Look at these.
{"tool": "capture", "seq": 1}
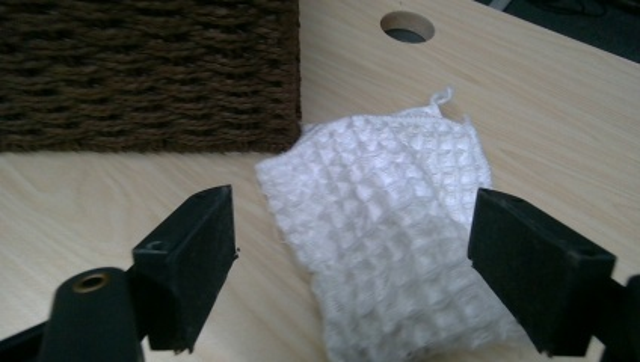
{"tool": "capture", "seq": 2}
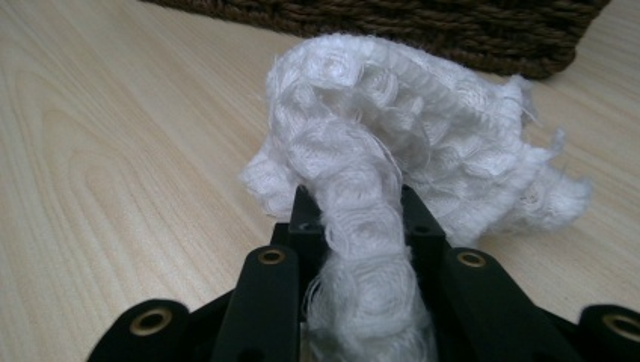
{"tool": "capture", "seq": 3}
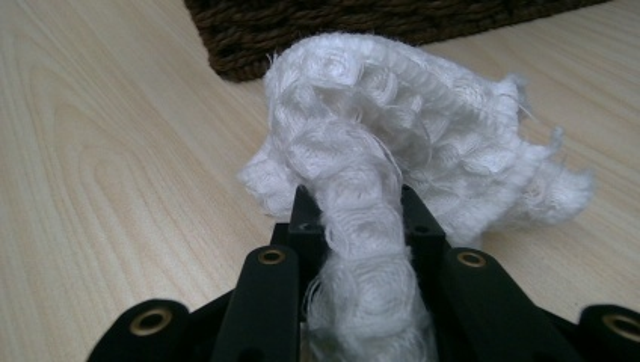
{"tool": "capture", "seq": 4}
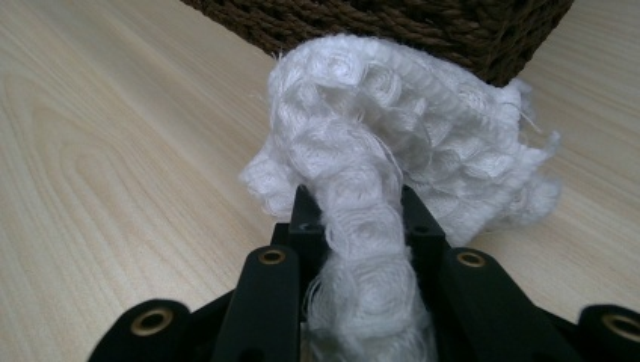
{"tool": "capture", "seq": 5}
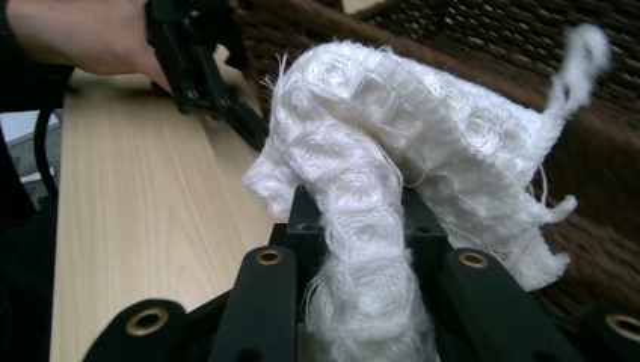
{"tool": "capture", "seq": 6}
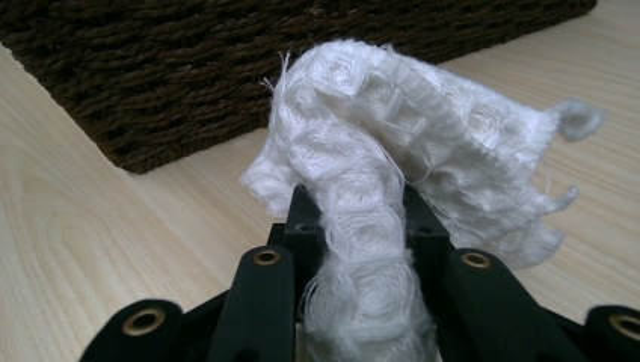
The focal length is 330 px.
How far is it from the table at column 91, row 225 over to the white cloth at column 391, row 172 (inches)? 6.3 in
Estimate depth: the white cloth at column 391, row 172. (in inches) 3.4 in
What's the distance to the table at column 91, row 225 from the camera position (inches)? 6.6 in
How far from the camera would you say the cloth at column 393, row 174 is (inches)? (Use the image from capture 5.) 3.4 in
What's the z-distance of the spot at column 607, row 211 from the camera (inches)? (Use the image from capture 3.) 4.6 in
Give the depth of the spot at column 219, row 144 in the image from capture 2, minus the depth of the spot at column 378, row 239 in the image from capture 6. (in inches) 2.9 in
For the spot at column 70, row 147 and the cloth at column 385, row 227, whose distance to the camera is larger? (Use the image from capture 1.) the spot at column 70, row 147
